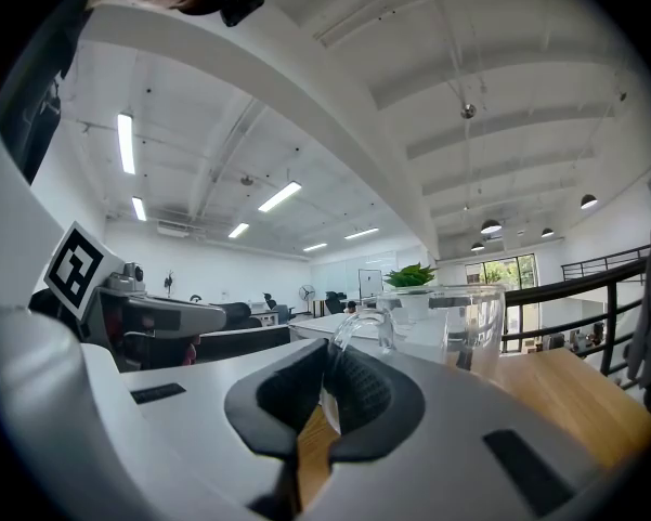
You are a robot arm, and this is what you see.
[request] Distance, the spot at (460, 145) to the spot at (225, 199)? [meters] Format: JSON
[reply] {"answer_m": 5.848}
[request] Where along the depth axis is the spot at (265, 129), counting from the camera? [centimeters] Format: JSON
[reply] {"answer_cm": 231.3}
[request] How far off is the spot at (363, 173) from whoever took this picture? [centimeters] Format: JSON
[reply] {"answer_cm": 149.4}
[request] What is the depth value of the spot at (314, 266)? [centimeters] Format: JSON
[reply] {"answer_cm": 698.9}
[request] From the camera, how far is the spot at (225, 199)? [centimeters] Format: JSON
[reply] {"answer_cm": 400.8}
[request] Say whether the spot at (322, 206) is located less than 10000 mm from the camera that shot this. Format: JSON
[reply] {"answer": true}
